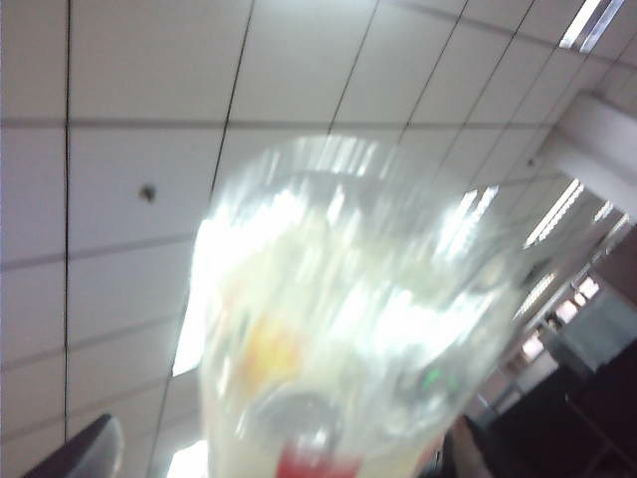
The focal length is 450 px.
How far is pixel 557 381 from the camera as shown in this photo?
4.767 feet

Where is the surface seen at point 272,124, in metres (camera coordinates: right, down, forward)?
(-0.227, -0.477, 1.873)

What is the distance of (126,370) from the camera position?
2.40m

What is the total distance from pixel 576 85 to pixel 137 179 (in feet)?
9.81

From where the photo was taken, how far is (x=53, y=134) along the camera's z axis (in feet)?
4.64

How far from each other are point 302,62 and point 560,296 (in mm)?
6103

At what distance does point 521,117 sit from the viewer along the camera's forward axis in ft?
9.98

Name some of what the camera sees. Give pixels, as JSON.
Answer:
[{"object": "plastic bottle", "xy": [358, 319]}]

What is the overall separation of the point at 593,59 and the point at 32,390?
383.6 cm

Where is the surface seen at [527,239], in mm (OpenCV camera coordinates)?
(2078, -7, 4713)

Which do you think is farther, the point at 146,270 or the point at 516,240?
the point at 516,240

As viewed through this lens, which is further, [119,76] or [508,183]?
[508,183]

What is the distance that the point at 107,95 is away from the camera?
1424 mm

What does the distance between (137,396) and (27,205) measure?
152.1 cm

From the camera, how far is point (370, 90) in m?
2.09

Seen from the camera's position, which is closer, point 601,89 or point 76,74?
point 76,74

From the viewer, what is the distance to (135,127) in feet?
5.08

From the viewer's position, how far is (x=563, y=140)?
11.479ft
